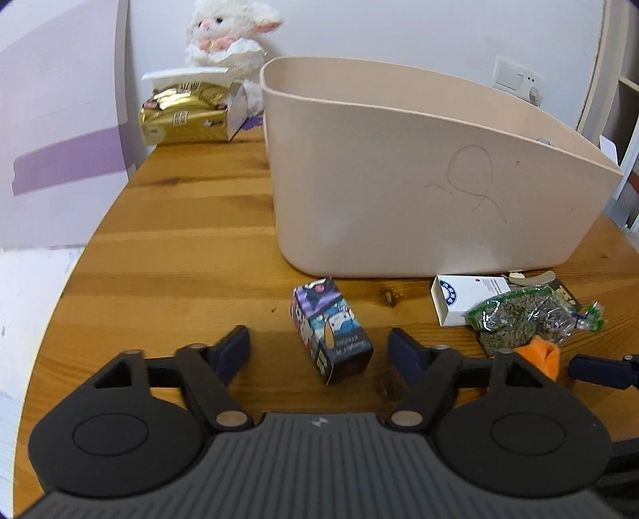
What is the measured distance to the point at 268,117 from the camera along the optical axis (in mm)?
131

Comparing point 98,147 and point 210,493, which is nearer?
point 210,493

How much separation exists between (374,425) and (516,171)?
14.2 centimetres

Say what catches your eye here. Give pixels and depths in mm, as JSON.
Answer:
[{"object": "white plush lamb", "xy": [231, 36], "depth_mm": 353}, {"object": "gold packet", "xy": [184, 116], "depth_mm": 330}, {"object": "large beige bin", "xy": [399, 179], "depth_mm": 134}, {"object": "tissue box", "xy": [224, 88], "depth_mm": 341}, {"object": "white box", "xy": [463, 295], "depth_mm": 180}, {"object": "round wooden table", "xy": [179, 248], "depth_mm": 216}]

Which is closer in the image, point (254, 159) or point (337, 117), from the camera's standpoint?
point (337, 117)

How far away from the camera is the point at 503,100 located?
27.7 centimetres

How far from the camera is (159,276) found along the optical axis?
0.194 metres

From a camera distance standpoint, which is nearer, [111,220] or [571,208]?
[571,208]

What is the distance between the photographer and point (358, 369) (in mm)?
149

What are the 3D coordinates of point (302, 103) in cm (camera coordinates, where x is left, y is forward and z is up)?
(0.7, 11.1, 6.4)

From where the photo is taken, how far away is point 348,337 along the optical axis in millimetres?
145

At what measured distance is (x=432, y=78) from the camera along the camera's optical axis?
269 millimetres

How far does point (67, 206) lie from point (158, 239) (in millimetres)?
514

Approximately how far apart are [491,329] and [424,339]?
4.3 cm

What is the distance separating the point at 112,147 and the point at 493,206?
0.600 metres

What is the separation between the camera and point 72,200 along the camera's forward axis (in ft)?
1.561

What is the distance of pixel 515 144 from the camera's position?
11.5 centimetres

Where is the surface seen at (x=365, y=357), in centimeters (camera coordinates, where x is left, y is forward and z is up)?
(-2.3, 14.4, -5.0)
